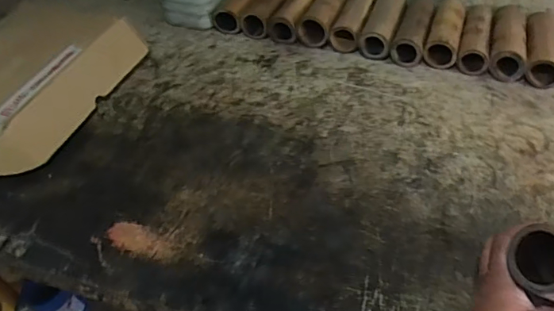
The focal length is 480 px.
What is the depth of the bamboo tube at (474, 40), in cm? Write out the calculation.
Endpoints: (479, 4), (471, 75)
Real span ≈ 12.5 cm
Span in pixels = √((479 - 471)² + (75 - 4)²) = 71 px
Distance from the camera = focal length × real span / span in pixels = 480 × 12.5 / 71 = 84.5 cm
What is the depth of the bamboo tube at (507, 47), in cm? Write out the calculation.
Endpoints: (510, 4), (506, 81)
Real span ≈ 13.4 cm
Span in pixels = √((510 - 506)² + (81 - 4)²) = 77 px
Distance from the camera = focal length × real span / span in pixels = 480 × 13.4 / 77 = 83.5 cm
